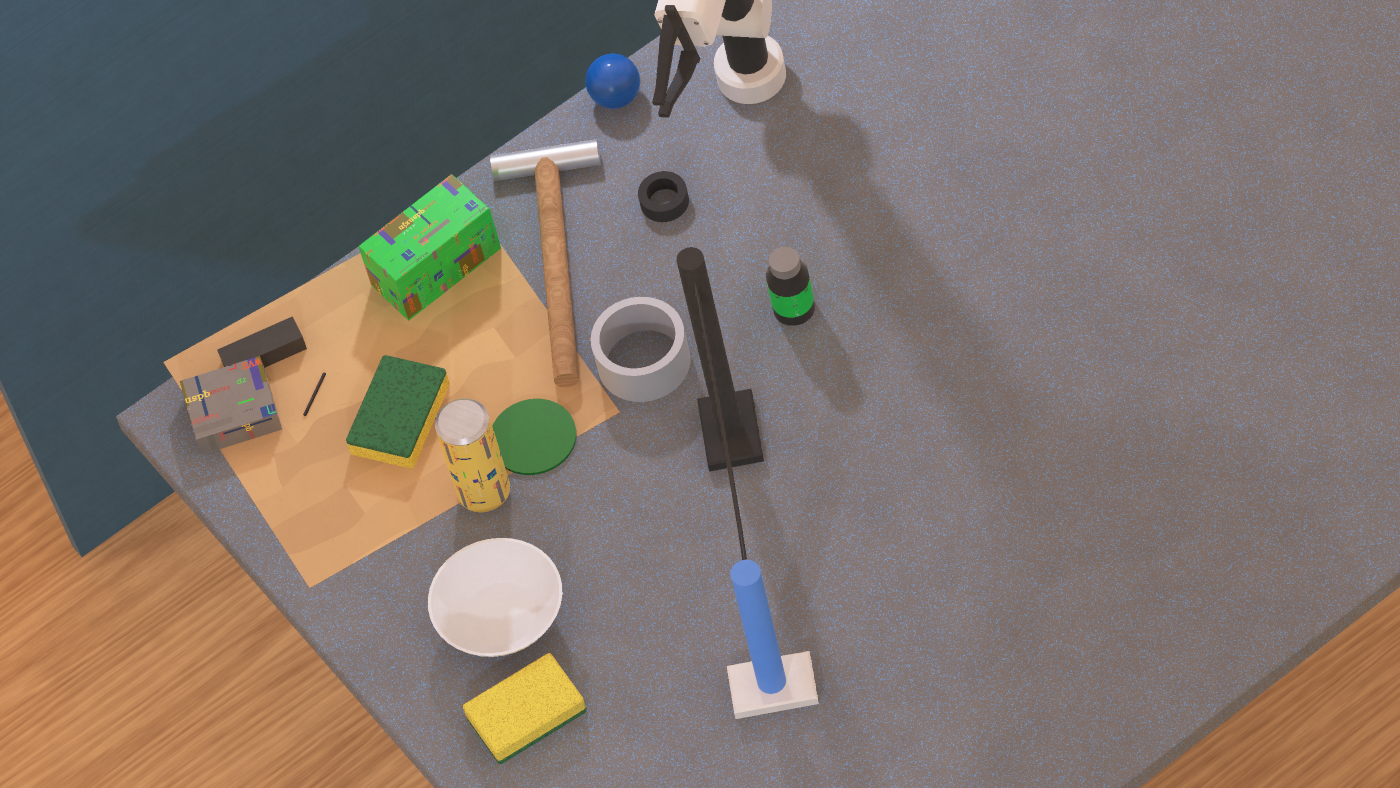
Relative to the camera, is the bowl near <495, 597> farther off than the point at <134, 461>?
No
Please tell me the depth of the ball near <612, 81> as seen from the camera.
508 centimetres
Judge whether the coaster near <534, 436> lies more than 700 centimetres away from the camera.
No
Straight-line distance, the bowl near <495, 597> to the box near <230, 405>?
35 centimetres
Is the point at <346, 240> further away from the camera than the point at <376, 426>?
Yes
From where this photo was taken, how far away is the box near <230, 405>?
495 centimetres
I'd like the distance from the camera to the point at <1110, 537>.
477 centimetres
Estimate the distance that separates the ball near <612, 81> and the point at <134, 461>.
93 centimetres
